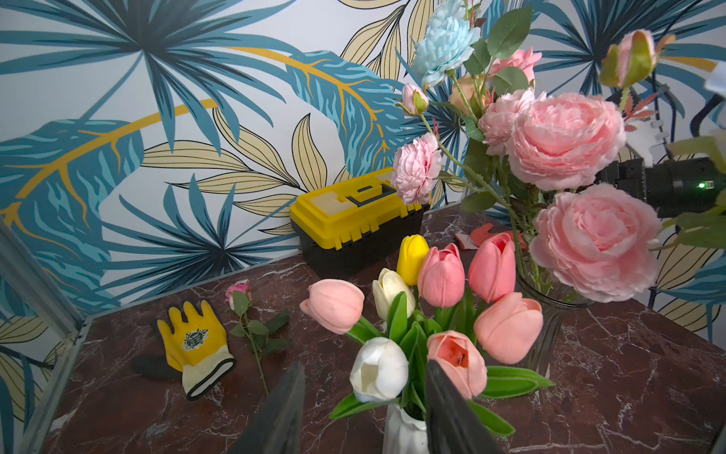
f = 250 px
From the camera's view, which side of the pink carnation seen at (417, 161) should I push, left or right, to slide it away from the hot-pink rose seen at (598, 229)?
A: right
B: left
-> A
If a sheet were pulled sideways across the picture so it covered the hot-pink rose seen at (598, 229) before the pink carnation seen at (417, 161), which side would it come from, right or left?
A: right
B: left
-> A
To stretch a string straight from the camera to one object, which needs the shorter string, the hot-pink rose seen at (598, 229) or the pink carnation seen at (417, 161)?
A: the pink carnation
B: the hot-pink rose
-> B
For an observer way out past the pink carnation seen at (417, 161) and the hot-pink rose seen at (598, 229), facing the camera, which would be the foreground object, the pink carnation seen at (417, 161) or the hot-pink rose seen at (598, 229)?
A: the pink carnation
B: the hot-pink rose
-> A
